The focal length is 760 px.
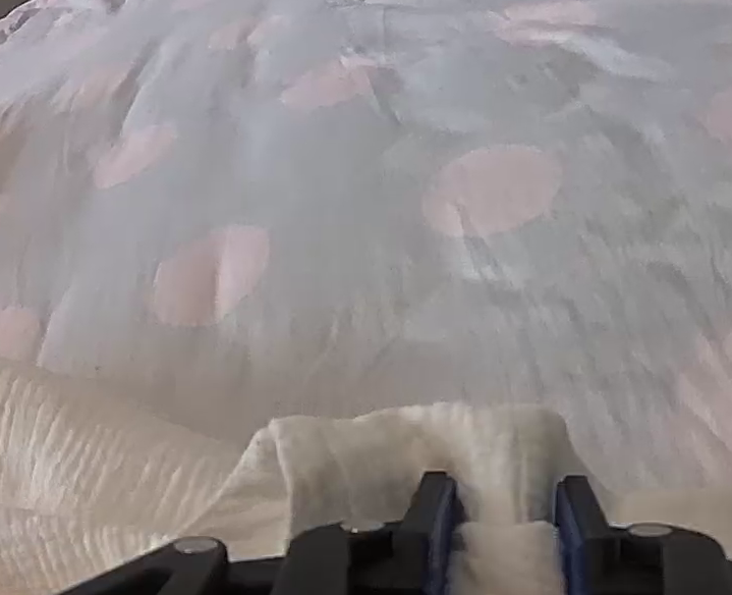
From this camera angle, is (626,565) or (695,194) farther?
(695,194)

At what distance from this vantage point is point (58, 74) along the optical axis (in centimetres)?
74.9

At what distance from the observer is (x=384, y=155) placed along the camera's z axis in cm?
42.2

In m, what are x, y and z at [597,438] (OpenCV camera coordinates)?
(0.079, 0.049, 0.251)

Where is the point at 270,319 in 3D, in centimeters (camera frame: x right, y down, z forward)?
(-4.4, 1.0, 35.0)

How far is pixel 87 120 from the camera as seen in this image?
618 mm

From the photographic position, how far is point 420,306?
0.326 meters

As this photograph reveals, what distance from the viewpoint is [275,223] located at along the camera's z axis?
0.407 meters

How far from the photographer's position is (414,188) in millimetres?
389

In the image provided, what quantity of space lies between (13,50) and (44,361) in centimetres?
72.8

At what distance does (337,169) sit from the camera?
16.82 inches

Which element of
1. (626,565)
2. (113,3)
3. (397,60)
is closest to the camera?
(626,565)

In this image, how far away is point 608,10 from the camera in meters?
0.471

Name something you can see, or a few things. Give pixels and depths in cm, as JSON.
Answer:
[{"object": "bed", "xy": [620, 115], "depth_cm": 38.2}]

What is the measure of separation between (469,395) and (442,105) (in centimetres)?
21.9

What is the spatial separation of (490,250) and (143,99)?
15.49 inches

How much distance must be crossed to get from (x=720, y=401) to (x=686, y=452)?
25 mm

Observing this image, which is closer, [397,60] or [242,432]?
[242,432]
